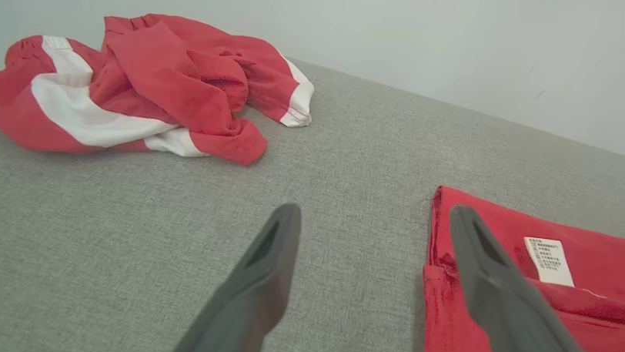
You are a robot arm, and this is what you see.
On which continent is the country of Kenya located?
Africa
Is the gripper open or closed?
The gripper is open.
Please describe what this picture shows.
A crumpled red and white cloth item and a folded red cloth item with a white label lie on a grey surface beside a pale wall, with two blurred gripper fingers in the foreground.
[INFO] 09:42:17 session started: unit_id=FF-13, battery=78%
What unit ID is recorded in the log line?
The recorded unit ID is FF-13.
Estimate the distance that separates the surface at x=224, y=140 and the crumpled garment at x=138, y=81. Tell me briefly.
Around 0.063 metres, point to point.
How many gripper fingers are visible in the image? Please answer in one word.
Two
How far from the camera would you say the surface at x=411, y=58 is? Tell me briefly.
0.596 metres or so.
